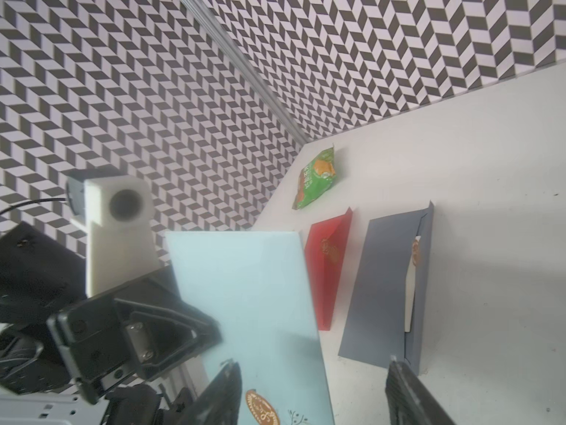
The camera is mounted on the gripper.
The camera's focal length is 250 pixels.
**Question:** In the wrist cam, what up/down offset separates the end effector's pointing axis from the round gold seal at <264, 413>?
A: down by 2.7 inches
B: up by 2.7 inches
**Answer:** A

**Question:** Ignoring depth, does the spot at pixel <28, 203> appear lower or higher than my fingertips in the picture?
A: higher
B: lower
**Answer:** A

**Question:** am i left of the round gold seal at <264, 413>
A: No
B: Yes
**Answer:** A

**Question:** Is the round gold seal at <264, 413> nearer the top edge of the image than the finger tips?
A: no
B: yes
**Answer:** A

